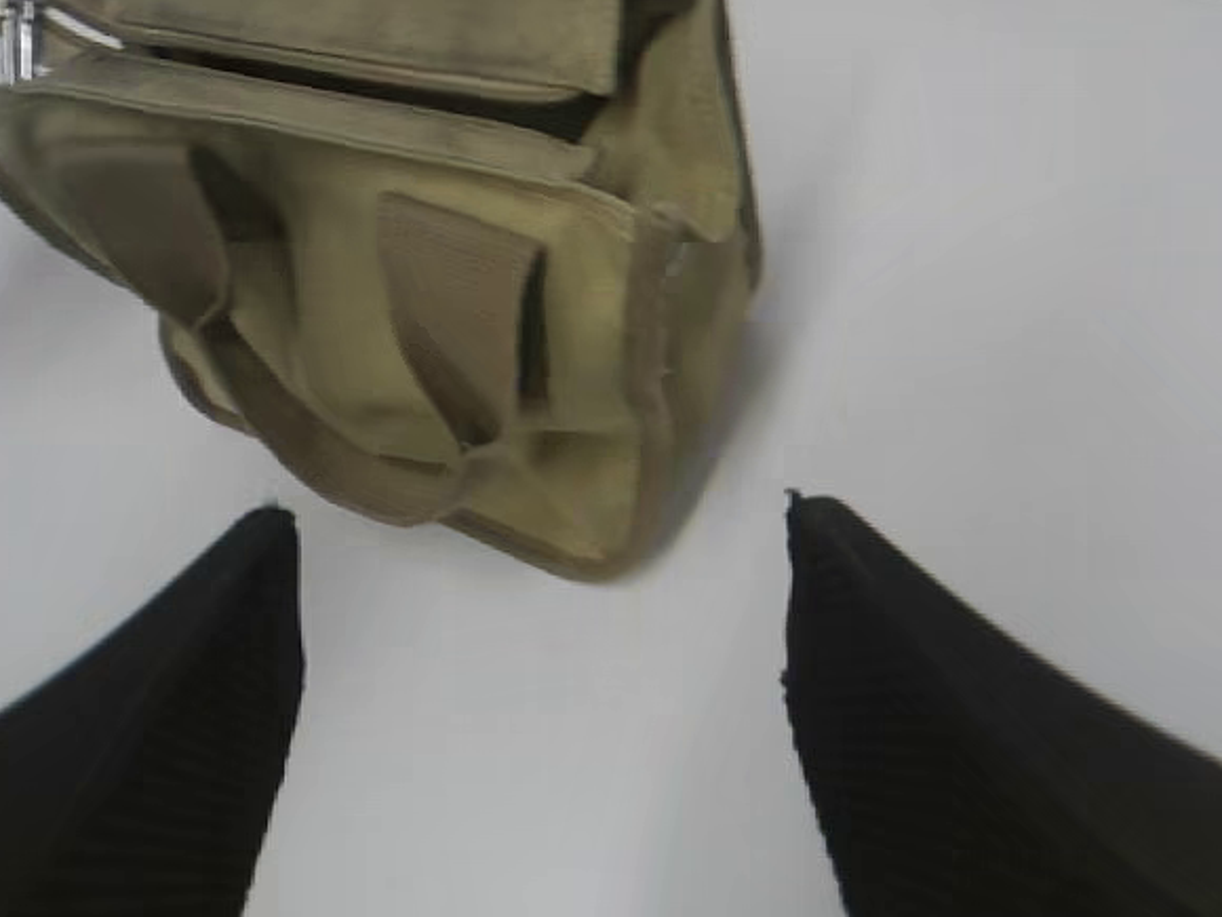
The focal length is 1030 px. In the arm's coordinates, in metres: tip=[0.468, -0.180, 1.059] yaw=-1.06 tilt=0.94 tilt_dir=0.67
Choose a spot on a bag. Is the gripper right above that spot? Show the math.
Bag: pixel (403, 264)
Where the gripper would land: (691, 810)
Gap right in the picture ≈ -0.065 m
Gap up in the picture ≈ 0.140 m
Picture right, in the arm's axes = (cos(yaw), sin(yaw)) = (cos(-1.06), sin(-1.06)) = (0.489, -0.872)
Picture up, in the arm's axes = (-sin(yaw), cos(yaw)) = (0.872, 0.489)
Move = gap right · picture right + gap up · picture up = -0.065 · (0.489, -0.872) + 0.140 · (0.872, 0.489) = (0.090, 0.125) m
Goal = tip + move = (0.468, -0.180) + (0.090, 0.125) = (0.558, -0.055) m
Length of the move = √(0.090² + 0.125²) = 0.154 m
Lined up (within 0.02 m)? 0.154 ≥ 0.02, so no
